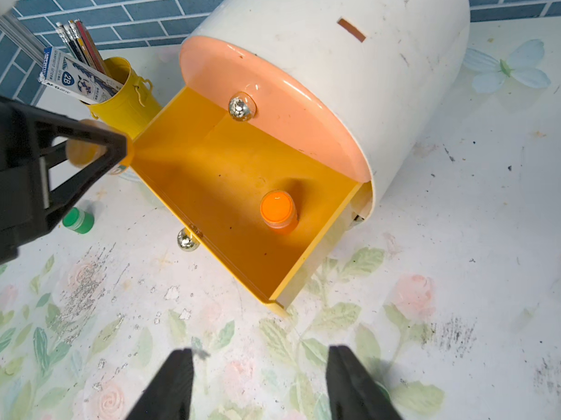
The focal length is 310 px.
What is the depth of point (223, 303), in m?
0.408
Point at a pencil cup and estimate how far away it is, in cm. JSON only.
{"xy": [128, 110], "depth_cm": 49.0}
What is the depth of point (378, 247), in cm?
38.6
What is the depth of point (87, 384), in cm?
41.2
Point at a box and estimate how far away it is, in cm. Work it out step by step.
Location: (70, 76)
Edge pixels: (70, 95), (85, 65)
Apparent size = √((85 − 70)² + (95 − 65)²) = 34 px
True size ≈ 4.8 cm
Distance = focal length × true size / apparent size = 310 × 4.8 / 34 = 43.8 cm
